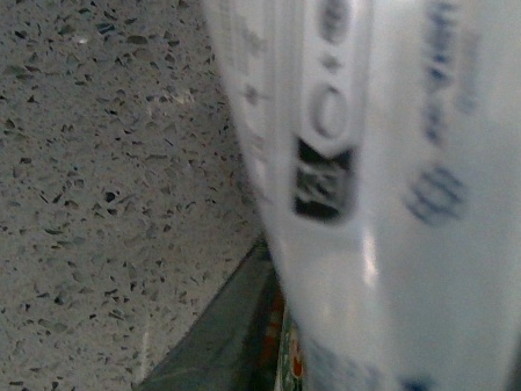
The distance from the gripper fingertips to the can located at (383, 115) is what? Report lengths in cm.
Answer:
5.5 cm
